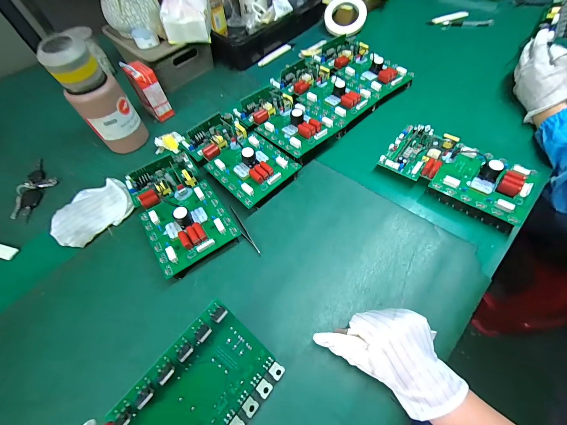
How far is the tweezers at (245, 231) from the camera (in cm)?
43.4
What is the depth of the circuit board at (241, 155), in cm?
49.6
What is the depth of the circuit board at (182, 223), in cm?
44.2
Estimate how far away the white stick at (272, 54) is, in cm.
72.8
